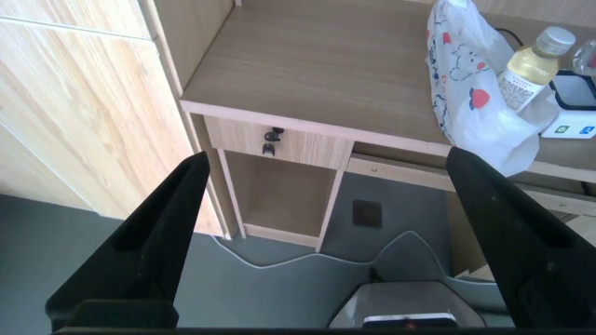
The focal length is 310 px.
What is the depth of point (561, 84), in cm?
53.8
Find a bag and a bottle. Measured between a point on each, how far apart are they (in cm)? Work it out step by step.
Bag: pixel (470, 51), depth ~ 45.8 cm
Bottle: pixel (531, 71), depth ~ 43.1 cm
Offset across the image ~ 8.1 cm
Depth offset = 45.8 - 43.1 = 2.7 cm
Distance = sqrt(offset across the image**2 + depth offset**2) = sqrt(8.1**2 + 2.7**2) = 8.5 cm
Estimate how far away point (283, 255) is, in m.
1.233
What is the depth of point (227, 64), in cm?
60.0
